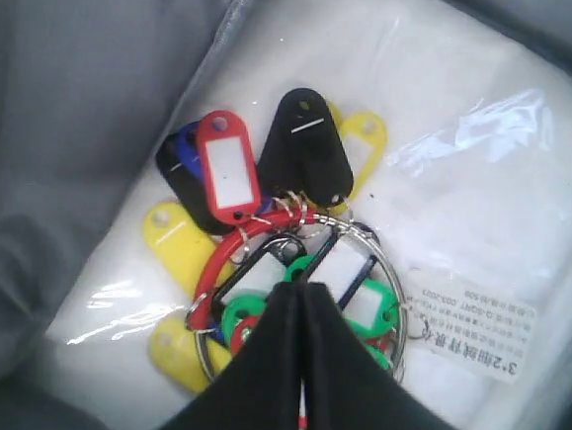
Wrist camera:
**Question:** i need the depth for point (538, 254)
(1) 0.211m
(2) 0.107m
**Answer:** (1) 0.211m

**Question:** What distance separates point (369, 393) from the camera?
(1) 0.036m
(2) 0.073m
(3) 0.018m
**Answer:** (2) 0.073m

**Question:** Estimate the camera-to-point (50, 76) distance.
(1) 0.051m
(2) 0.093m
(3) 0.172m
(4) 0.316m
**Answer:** (3) 0.172m

